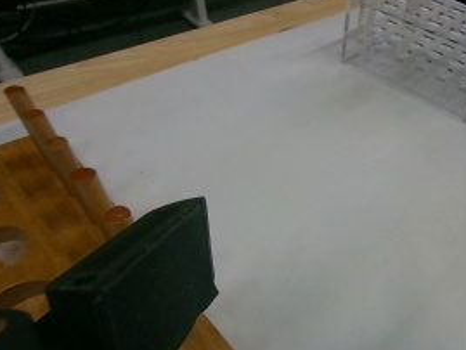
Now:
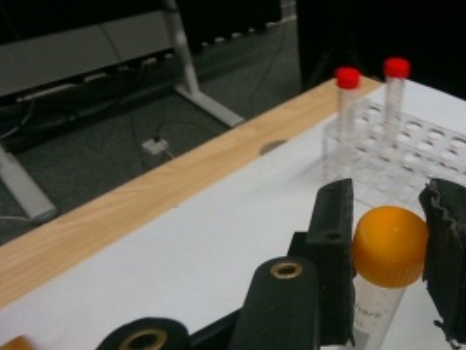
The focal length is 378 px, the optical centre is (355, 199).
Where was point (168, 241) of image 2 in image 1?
[189, 85]
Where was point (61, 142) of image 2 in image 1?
[63, 54]
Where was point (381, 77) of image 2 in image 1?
hidden
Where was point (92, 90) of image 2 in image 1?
[96, 7]
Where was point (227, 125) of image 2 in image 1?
hidden
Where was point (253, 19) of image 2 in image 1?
out of view
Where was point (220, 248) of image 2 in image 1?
[239, 95]
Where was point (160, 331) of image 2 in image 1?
on the gripper
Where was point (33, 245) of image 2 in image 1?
[55, 80]
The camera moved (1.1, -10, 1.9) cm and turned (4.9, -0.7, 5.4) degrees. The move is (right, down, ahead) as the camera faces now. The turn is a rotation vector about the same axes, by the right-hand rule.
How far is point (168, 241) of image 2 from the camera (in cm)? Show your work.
Same point in image 1: (189, 85)
Lens distortion: small
Corrected for the turn = (189, 85) rotated by (-4.9, 0.7, -5.4) degrees = (189, 135)
Parallax in y = 135 - 241 = -106 px
Pixels from centre = 135 - 199 = -64 px
Depth = (focal length × move down - pixels from centre × move ahead) / parallax = (378 × (-10) - (-64) × 1.9) / (-106) = (-3780 - (-121.6)) / (-106) = -3658.4 / (-106) = 34.5 cm
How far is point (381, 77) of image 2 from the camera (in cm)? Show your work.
Same point in image 1: hidden, so can't triangulate
Estimated depth ≈ 150.7 cm
